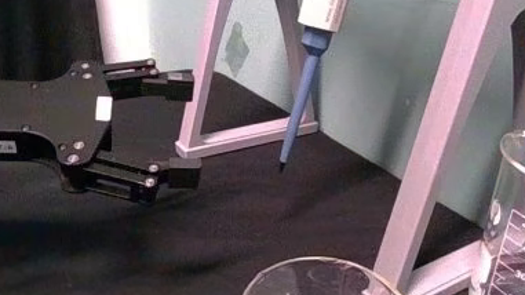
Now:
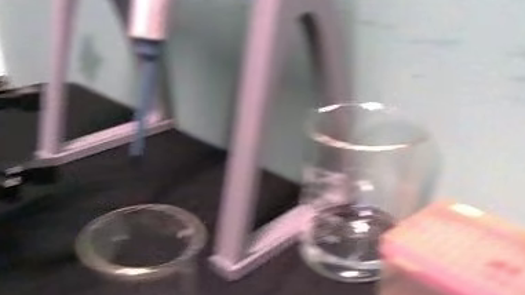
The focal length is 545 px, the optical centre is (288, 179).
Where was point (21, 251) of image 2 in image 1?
[147, 252]
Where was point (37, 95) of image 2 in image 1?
[187, 83]
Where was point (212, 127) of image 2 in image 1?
[366, 137]
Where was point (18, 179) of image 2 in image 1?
[158, 178]
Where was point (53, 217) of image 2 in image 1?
[183, 217]
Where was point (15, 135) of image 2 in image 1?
[155, 122]
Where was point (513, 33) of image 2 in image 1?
out of view
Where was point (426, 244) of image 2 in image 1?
out of view
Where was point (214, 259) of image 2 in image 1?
out of view
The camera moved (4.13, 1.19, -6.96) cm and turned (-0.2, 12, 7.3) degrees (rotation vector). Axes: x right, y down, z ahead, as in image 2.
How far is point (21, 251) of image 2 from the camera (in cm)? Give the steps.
Match in image 1: (147, 252)
Lens distortion: small
Without the rotation = (147, 252) rotated by (0.2, -12, -7.3) degrees = (28, 282)
Parallax in y = 282 − 251 = 31 px
Pixels from centre = 282 − 179 = 103 px
Depth = (focal length × move down − pixels from centre × move ahead) ÷ parallax = (545 × 1.19 − 103 × (-6.96)) ÷ 31 = (648.55 − (-716.88)) ÷ 31 = 1365.43 ÷ 31 = 44.0 cm
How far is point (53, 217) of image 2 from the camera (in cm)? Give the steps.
Match in image 1: (183, 217)
Lens distortion: small
Without the rotation = (183, 217) rotated by (0.2, -12, -7.3) degrees = (64, 239)
Parallax in y = 239 − 217 = 22 px
Pixels from centre = 239 − 179 = 60 px
Depth = (focal length × move down − pixels from centre × move ahead) ÷ parallax = (545 × 1.19 − 60 × (-6.96)) ÷ 22 = (648.55 − (-417.6)) ÷ 22 = 1066.15 ÷ 22 = 48.5 cm
